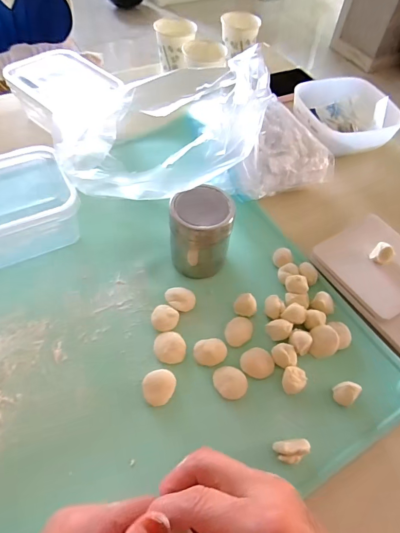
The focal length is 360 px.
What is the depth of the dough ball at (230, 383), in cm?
35.1
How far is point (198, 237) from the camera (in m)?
0.36
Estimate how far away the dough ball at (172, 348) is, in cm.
36.7
